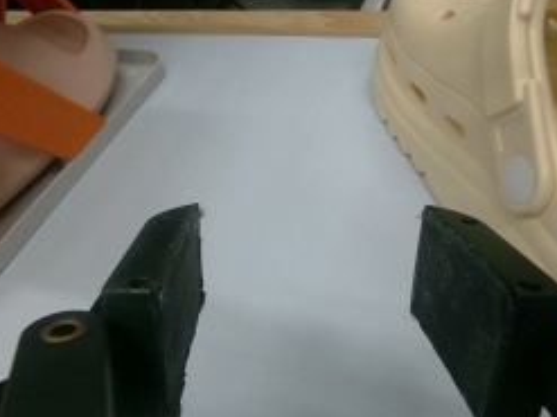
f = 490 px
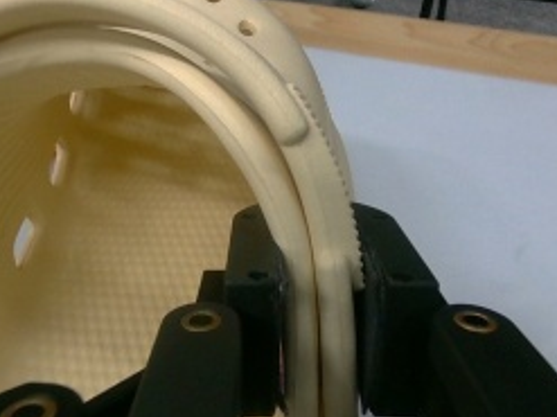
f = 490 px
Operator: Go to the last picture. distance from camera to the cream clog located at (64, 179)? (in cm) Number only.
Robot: 17.4
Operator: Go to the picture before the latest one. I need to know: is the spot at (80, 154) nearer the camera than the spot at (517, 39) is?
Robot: no
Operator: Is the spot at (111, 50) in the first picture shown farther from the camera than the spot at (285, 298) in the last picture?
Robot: yes
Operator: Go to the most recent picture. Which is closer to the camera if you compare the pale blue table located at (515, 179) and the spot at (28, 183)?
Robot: spot at (28, 183)
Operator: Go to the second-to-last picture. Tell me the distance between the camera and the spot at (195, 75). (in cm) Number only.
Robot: 33.9
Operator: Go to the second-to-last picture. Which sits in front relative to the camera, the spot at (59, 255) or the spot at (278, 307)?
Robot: spot at (278, 307)
